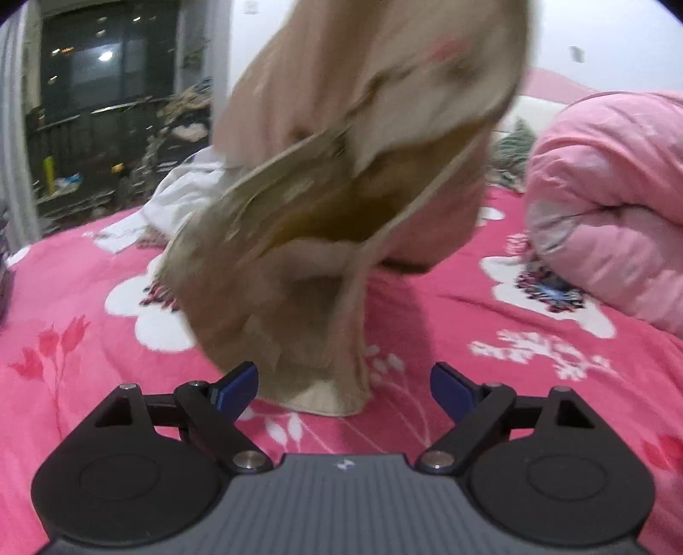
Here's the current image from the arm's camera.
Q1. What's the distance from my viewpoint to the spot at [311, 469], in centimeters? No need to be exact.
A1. Roughly 6 cm.

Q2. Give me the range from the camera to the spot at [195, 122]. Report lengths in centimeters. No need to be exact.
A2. Roughly 169 cm.

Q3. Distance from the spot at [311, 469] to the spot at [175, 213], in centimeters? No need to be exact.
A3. Roughly 52 cm.

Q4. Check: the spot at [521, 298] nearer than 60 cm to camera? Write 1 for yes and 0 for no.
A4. 1

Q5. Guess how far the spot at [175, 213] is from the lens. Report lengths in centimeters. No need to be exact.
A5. Roughly 47 cm.

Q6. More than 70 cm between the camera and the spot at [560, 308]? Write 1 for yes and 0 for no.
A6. 0

